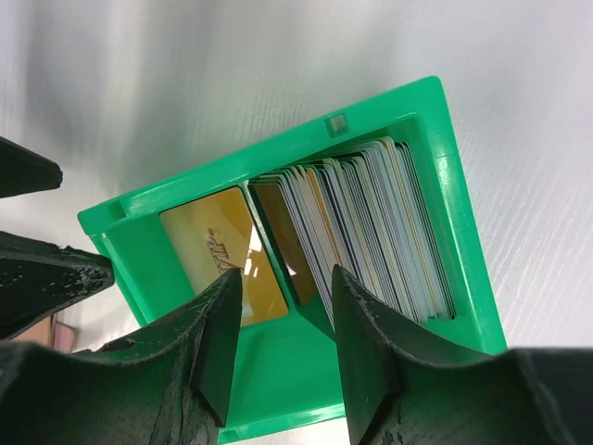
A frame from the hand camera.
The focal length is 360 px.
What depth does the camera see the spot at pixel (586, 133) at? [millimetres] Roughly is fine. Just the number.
183
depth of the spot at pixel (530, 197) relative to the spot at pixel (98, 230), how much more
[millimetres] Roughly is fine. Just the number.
50
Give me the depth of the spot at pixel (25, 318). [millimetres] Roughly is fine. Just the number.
137
